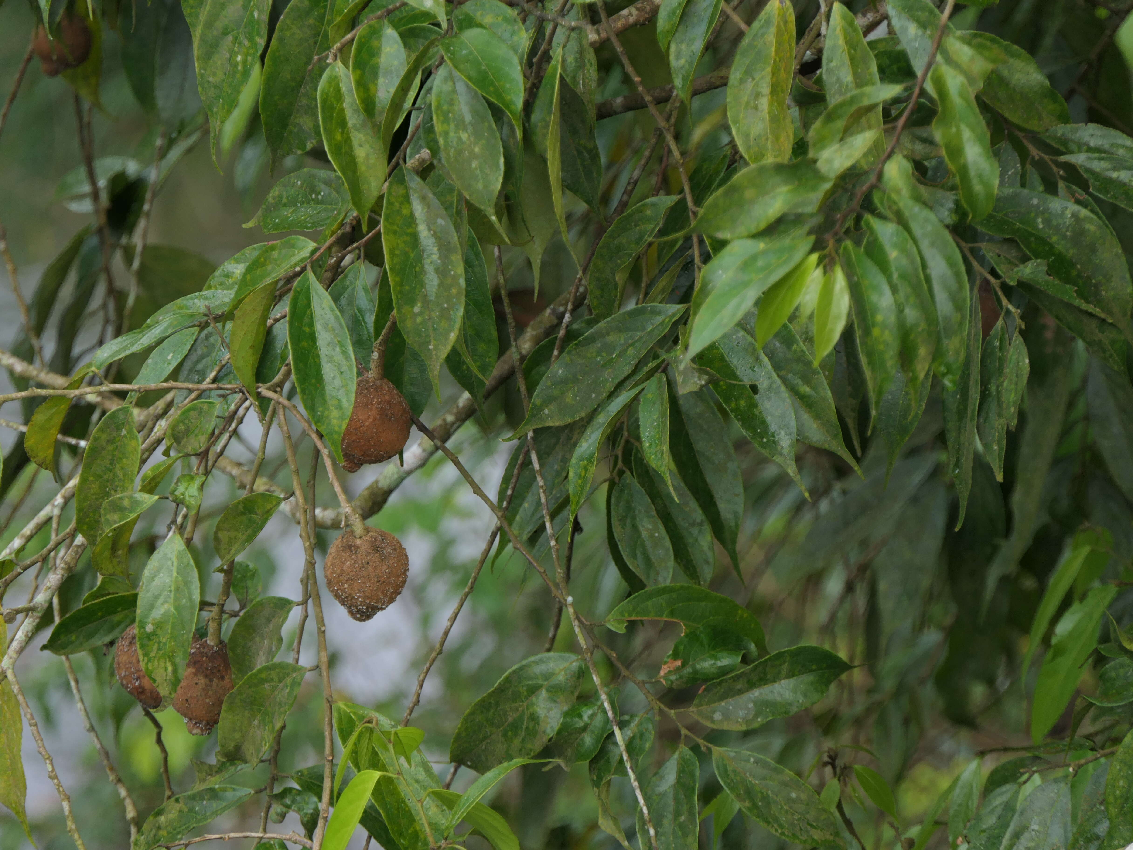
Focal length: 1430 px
The estimated depth of the dark green leaf @ x=518, y=712 from the camera is 0.678 m.
The estimated depth of the young light green leaf @ x=423, y=268 from the camera is 0.593 m.
The estimated depth of the green leaf @ x=964, y=412 from the camera is 0.651 m.
The estimated depth of the brown round fruit @ x=375, y=424 from the camera is 0.663 m.
The estimated depth of the drooping leaf @ x=321, y=359 from the camera is 0.593 m.
To fit around the brown round fruit @ x=375, y=424, the fingers should spread 0.028 m.
Along its longest axis, the drooping leaf @ x=321, y=359 measures 0.079 m.
